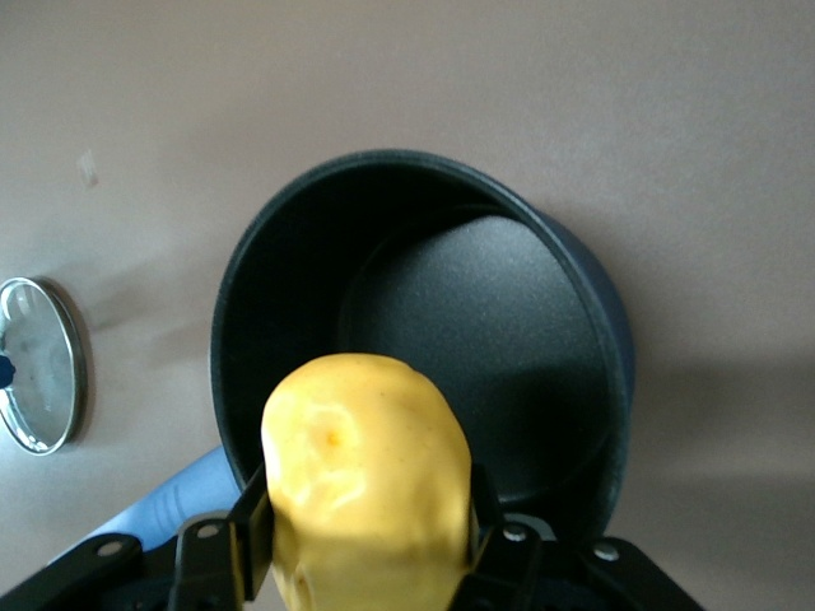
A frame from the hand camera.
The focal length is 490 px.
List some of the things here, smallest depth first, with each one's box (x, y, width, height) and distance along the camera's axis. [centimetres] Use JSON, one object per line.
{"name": "black pot", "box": [210, 150, 424, 391], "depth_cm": 25.3}
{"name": "glass pot lid", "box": [0, 277, 87, 179], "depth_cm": 44.9}

